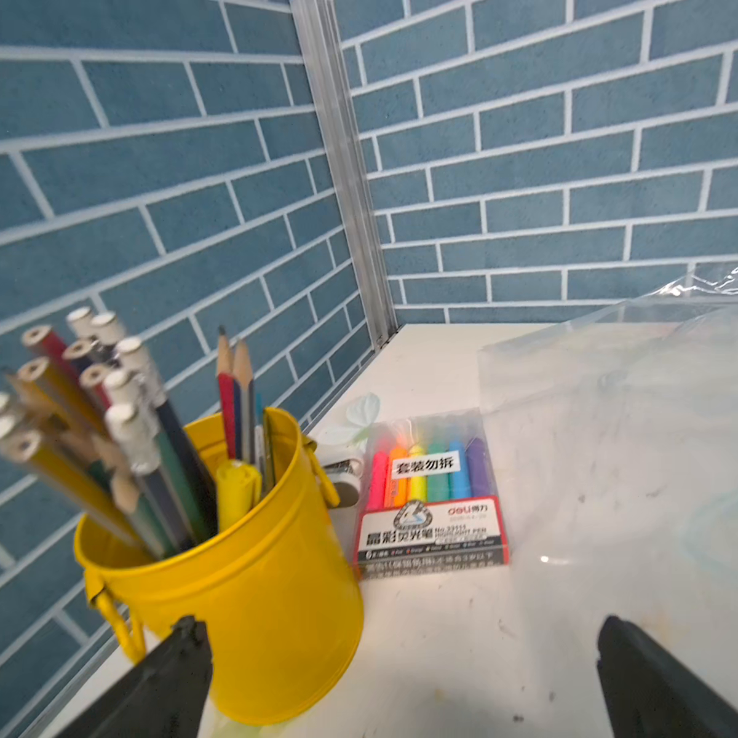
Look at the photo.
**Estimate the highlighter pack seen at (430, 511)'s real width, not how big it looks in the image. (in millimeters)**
95 millimeters wide.

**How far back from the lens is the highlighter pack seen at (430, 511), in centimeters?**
About 27.0 centimeters.

